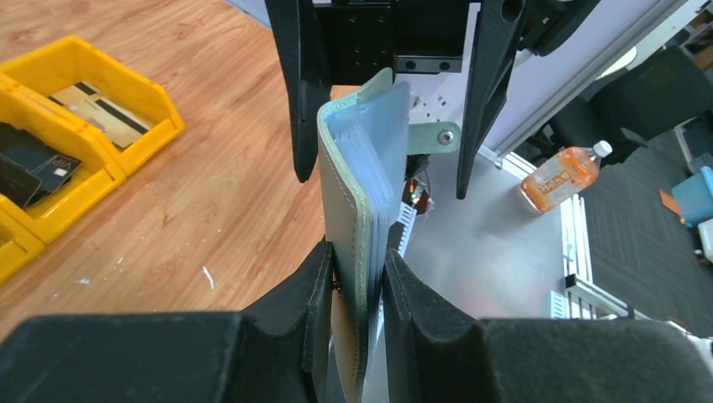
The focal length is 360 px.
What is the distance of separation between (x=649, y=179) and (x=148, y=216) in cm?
420.6

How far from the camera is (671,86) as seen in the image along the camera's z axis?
2.073 m

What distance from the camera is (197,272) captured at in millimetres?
482

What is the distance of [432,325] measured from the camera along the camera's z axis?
70 millimetres

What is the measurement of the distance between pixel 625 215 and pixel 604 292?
8.474 feet

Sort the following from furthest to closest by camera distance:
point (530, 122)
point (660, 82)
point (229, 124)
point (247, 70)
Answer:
point (660, 82), point (530, 122), point (247, 70), point (229, 124)

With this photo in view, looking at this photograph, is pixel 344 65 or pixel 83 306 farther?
pixel 83 306

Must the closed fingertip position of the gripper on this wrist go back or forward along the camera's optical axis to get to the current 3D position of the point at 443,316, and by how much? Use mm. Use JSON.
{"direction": "back", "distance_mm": 72}

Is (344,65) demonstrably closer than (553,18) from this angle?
Yes

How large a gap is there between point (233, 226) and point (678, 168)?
4914 millimetres

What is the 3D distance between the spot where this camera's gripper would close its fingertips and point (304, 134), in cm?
6.5

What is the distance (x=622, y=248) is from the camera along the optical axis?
8.437ft

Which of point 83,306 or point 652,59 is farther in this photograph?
point 652,59

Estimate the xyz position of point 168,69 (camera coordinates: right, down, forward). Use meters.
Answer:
(-0.342, -0.240, 0.633)

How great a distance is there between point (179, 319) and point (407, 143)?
0.623 ft

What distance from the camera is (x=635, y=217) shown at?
2.895m

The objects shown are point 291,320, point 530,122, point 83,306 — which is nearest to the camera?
point 291,320

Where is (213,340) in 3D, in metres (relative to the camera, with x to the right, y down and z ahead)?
(-0.015, 0.014, 0.037)

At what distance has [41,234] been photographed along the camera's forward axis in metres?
0.395

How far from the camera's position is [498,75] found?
157mm

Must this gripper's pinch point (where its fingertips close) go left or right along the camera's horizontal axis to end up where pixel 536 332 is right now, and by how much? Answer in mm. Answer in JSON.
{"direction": "right", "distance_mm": 17}

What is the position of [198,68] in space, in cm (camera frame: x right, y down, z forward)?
(-30.4, -25.2, 66.4)

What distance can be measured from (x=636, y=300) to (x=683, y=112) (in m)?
1.180

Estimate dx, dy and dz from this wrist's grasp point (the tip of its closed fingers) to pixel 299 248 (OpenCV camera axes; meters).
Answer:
(-0.097, 0.048, 0.415)

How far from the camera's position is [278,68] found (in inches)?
29.73

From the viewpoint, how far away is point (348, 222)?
12.2 centimetres

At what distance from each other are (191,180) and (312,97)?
0.433 metres
